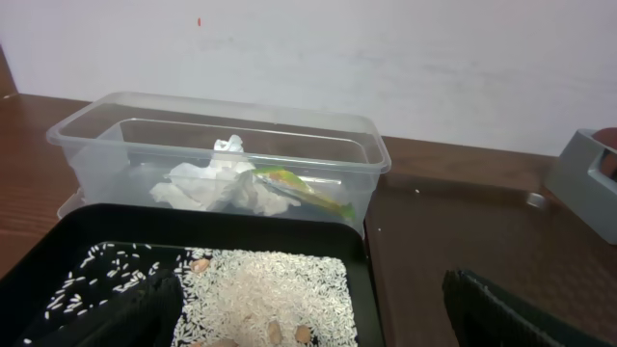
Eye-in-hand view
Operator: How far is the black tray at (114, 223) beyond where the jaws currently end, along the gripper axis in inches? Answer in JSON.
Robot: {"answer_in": 6.9}
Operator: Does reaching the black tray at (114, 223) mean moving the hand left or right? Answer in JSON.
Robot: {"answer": "left"}
